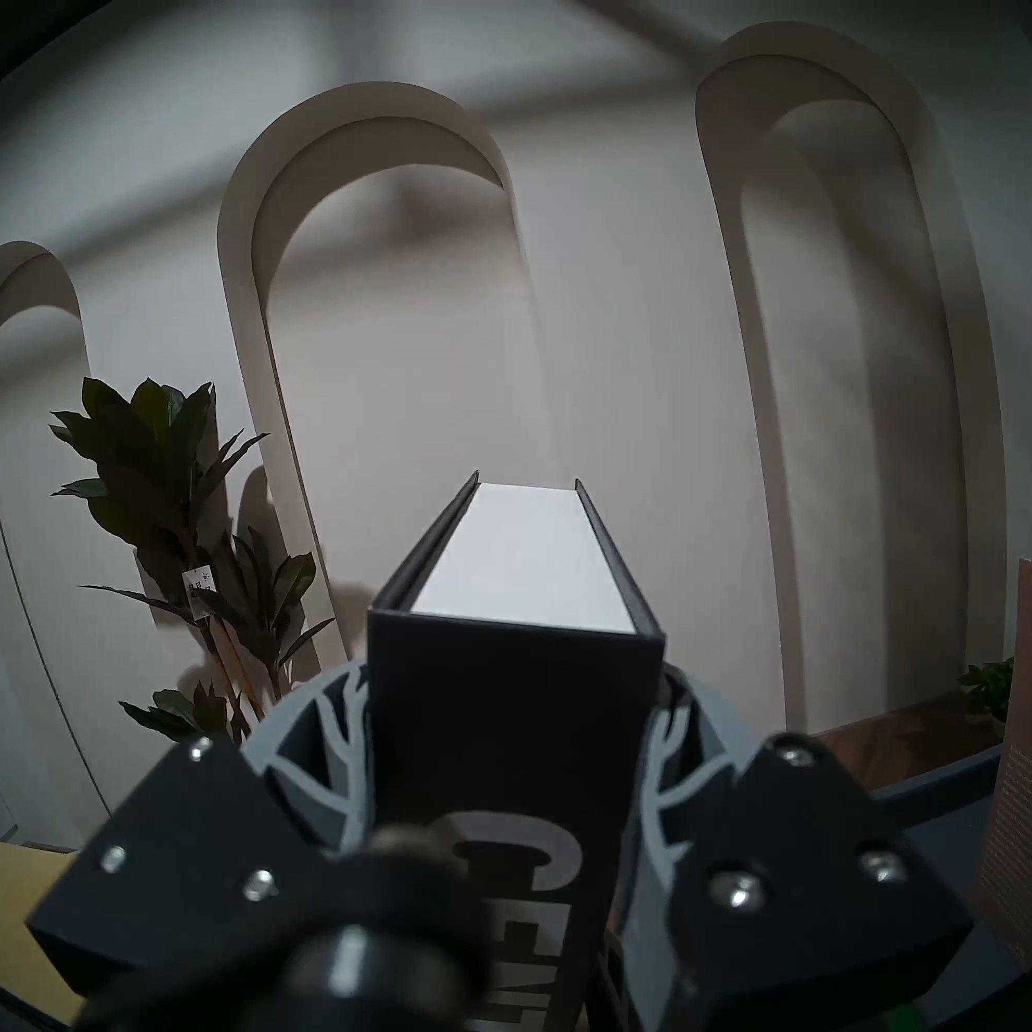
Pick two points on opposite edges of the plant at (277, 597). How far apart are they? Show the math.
True size ≈ 25.7 cm
Edges: (234, 629), (315, 570)
Apparent size = √((315 - 234)² + (629 - 570)²) = 100 px
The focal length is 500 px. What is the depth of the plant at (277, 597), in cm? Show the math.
Distance = focal length × true size / apparent size = 500 × 25.7 / 100 = 128.5 cm
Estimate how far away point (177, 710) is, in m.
1.31
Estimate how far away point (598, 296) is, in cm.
123.3
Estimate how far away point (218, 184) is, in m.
1.21
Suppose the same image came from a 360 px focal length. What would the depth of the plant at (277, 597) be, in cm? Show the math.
Distance = focal length × true size / apparent size = 360 × 25.7 / 100 = 92.5 cm
